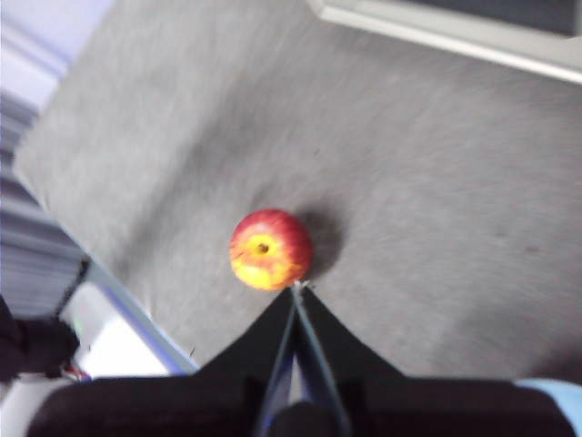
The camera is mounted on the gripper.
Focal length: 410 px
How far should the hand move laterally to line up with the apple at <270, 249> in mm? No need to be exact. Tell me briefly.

About 24 millimetres left.

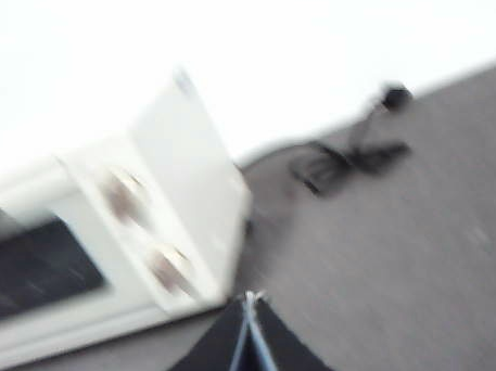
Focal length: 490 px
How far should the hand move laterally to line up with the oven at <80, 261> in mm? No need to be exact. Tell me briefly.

About 151 millimetres left.

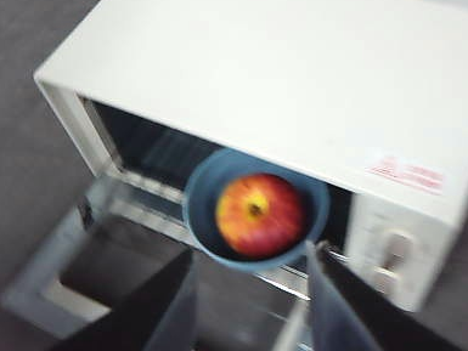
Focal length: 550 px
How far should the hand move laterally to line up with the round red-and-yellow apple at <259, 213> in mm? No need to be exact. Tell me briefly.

About 2 millimetres right.

